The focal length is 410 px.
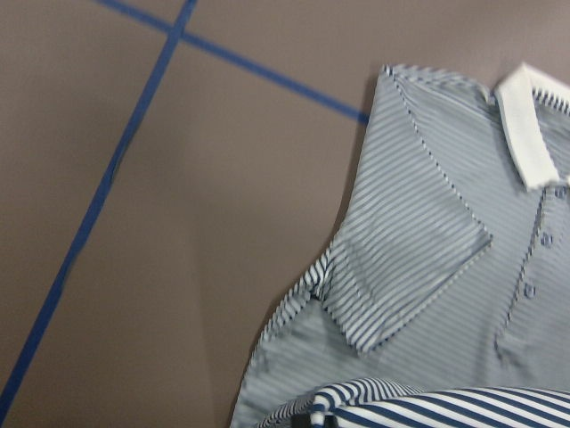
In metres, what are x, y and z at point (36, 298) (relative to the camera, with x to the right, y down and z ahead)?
(-0.198, 0.065, 0.329)

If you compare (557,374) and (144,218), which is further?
(557,374)

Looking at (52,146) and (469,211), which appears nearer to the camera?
(52,146)

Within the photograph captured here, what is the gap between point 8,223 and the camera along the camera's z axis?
33.1cm

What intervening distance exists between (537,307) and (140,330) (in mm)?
360

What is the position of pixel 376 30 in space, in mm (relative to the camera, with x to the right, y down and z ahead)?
(88, -179, 399)

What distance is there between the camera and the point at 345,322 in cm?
36.4

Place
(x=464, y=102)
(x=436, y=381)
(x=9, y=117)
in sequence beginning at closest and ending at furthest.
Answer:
(x=9, y=117) → (x=436, y=381) → (x=464, y=102)

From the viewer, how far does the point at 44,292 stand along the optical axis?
0.33 metres

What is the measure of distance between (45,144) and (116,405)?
0.22 m

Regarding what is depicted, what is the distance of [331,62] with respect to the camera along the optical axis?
389 mm

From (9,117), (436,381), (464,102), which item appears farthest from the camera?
(464,102)

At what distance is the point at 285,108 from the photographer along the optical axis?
1.240 feet

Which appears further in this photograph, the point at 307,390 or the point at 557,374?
the point at 557,374

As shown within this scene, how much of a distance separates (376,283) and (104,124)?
0.27 metres

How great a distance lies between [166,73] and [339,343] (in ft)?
0.92

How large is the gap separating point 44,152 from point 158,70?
0.12 m

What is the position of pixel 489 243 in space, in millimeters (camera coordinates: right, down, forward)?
(192, 26, 389)

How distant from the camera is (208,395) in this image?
13.43 inches

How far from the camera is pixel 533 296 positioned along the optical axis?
0.39 metres

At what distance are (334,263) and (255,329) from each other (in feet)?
0.29

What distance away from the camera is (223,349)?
1.137 feet

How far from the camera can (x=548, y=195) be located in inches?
15.88
